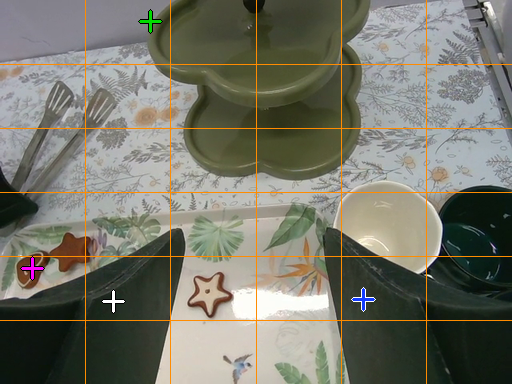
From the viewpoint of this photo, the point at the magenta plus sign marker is 0.415 m away.
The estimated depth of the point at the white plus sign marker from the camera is 0.078 m.
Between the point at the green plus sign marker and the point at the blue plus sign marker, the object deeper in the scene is the point at the green plus sign marker.
